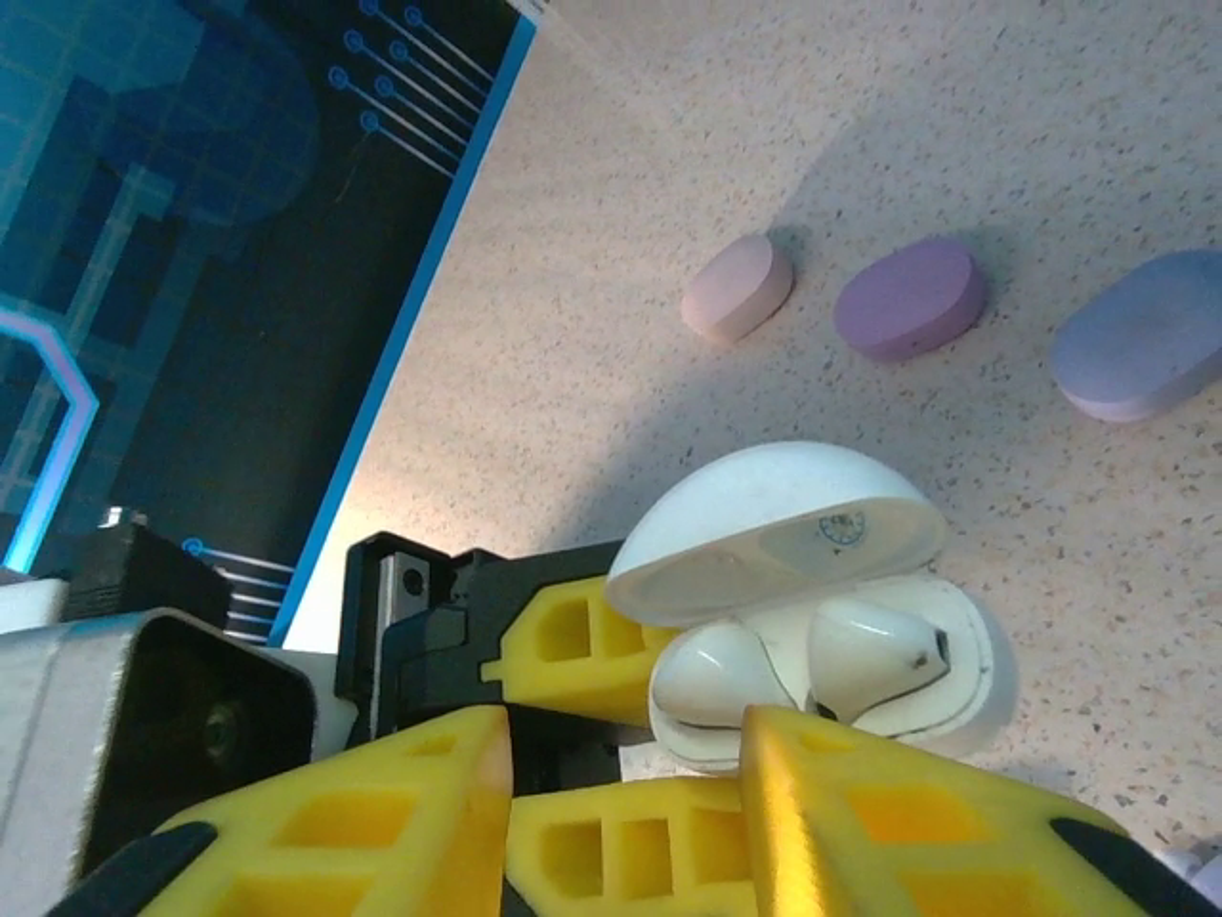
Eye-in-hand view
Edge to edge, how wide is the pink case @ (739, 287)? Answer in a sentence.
The physical width of the pink case @ (739, 287) comes out to 5.8 centimetres.
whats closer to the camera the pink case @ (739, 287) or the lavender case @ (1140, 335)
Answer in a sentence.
Weighing the pink case @ (739, 287) against the lavender case @ (1140, 335) for camera distance, the nearer is the lavender case.
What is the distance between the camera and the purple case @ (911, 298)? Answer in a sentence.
The camera is separated from the purple case @ (911, 298) by 30.2 centimetres.
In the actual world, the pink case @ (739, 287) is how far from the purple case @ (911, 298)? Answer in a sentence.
The segment joining the pink case @ (739, 287) and the purple case @ (911, 298) has a length of 9.5 centimetres.
